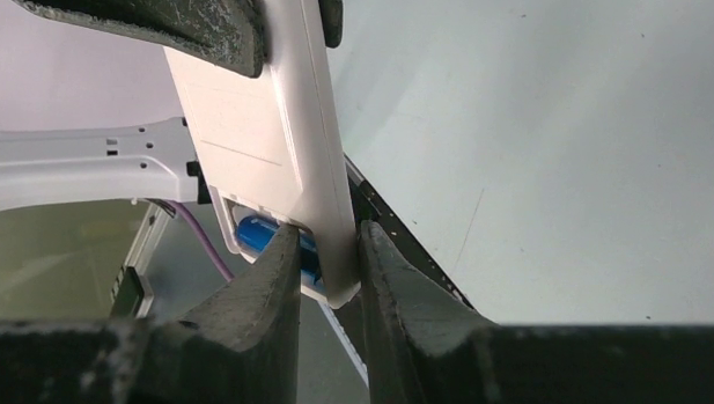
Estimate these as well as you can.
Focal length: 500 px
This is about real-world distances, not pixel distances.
What's the distance between the spot at pixel (x=374, y=278) and the spot at pixel (x=480, y=207)?
Answer:
29.9 centimeters
Find the depth of the spot at pixel (x=63, y=168).
Answer:
37.8 centimeters
How far does the camera sit from the spot at pixel (x=637, y=114)?
Answer:
31.9 centimeters
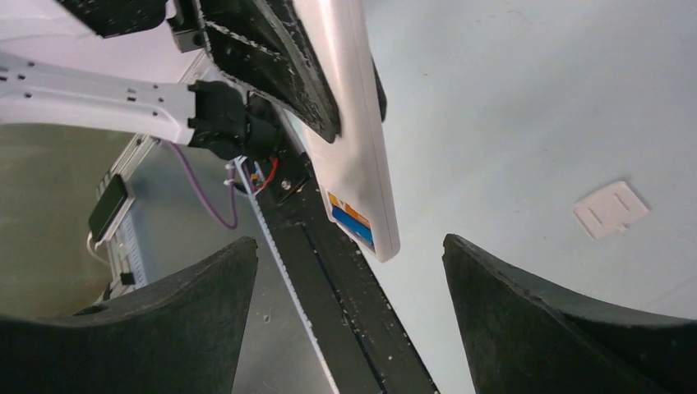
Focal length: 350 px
What's the distance between the spot at pixel (x=252, y=25) and the spot at pixel (x=204, y=159)?
Answer:
56.7 centimeters
Find the depth of the spot at pixel (x=272, y=84).
Answer:
15.8 centimeters
How far does the camera sit from the spot at pixel (x=204, y=159)?
Answer:
66.2 centimeters
